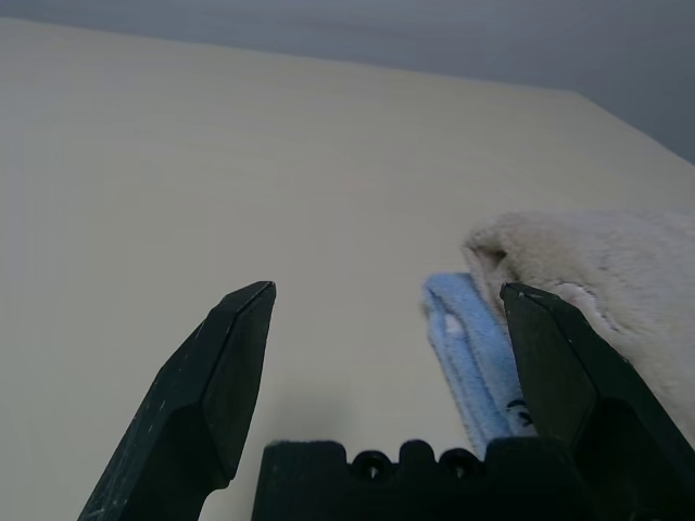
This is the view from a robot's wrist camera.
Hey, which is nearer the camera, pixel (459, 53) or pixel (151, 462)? pixel (151, 462)
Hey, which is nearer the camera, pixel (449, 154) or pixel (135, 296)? pixel (135, 296)
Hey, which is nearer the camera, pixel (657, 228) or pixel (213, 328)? pixel (213, 328)
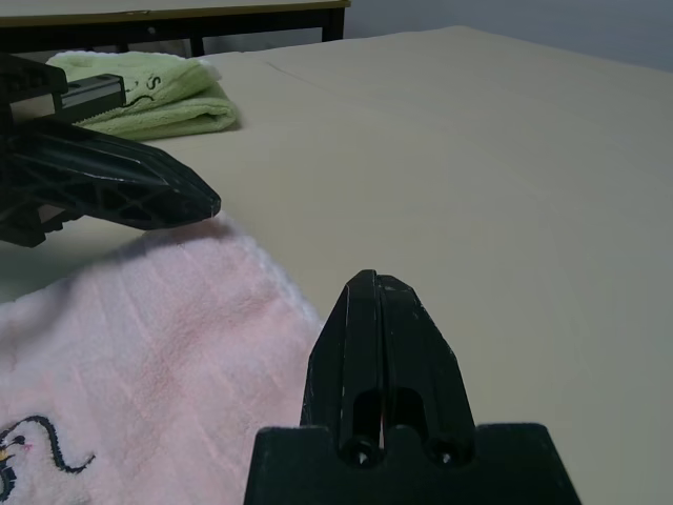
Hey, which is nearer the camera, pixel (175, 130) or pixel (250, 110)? pixel (175, 130)
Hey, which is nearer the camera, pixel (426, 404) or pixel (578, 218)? pixel (426, 404)
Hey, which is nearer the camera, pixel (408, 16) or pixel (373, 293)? pixel (373, 293)
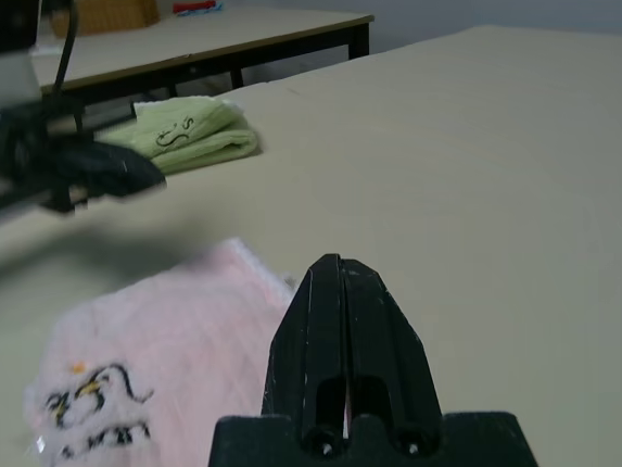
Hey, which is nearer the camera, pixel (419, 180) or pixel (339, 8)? pixel (419, 180)
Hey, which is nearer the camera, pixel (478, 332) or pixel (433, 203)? pixel (478, 332)
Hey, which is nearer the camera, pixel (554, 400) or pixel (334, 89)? pixel (554, 400)
